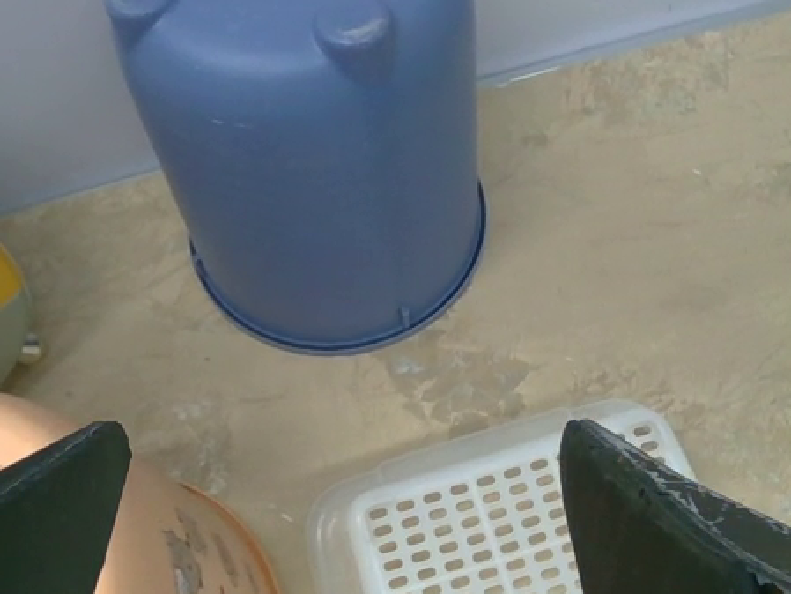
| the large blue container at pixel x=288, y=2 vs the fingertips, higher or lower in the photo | Higher. |
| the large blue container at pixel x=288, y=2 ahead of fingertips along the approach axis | 0.278 m. |
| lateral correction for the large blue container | Left. |
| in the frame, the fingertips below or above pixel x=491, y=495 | Above. |
